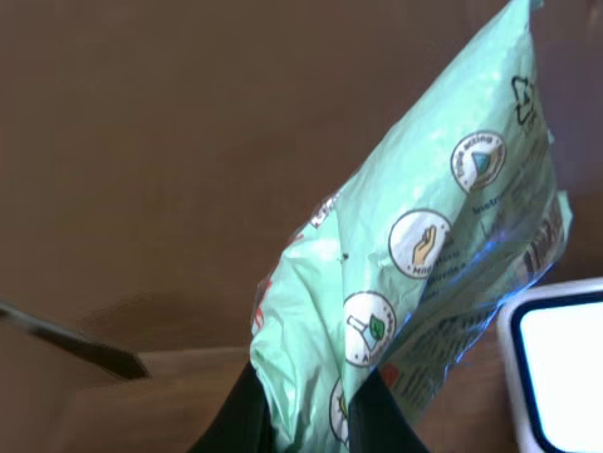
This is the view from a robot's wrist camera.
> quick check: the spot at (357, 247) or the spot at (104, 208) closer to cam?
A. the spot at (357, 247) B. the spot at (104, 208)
A. the spot at (357, 247)
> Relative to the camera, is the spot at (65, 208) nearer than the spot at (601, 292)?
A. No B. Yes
A. No
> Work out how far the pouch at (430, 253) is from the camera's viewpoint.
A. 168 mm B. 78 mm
B. 78 mm
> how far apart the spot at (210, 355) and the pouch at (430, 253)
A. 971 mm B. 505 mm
B. 505 mm
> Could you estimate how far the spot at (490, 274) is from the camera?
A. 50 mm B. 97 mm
B. 97 mm
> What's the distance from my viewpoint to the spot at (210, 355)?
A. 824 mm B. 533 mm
B. 533 mm
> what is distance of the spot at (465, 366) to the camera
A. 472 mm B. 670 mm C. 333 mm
C. 333 mm
